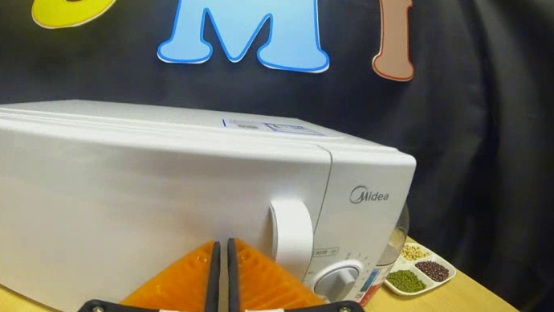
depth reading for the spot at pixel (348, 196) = 0.153 m
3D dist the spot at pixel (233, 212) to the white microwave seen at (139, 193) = 0.051 m
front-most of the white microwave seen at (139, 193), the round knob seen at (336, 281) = The white microwave
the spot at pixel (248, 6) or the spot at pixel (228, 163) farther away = The spot at pixel (248, 6)
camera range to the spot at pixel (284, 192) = 0.141 m
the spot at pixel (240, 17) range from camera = 0.441 m
